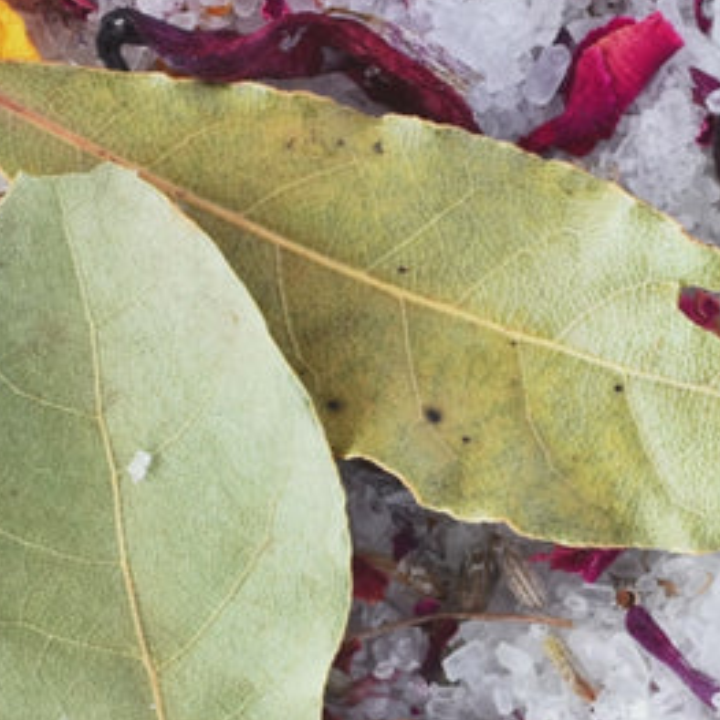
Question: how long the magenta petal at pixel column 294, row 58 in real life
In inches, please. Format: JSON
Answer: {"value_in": 1.1}

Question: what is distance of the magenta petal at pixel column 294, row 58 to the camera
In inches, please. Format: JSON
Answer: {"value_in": 8.0}

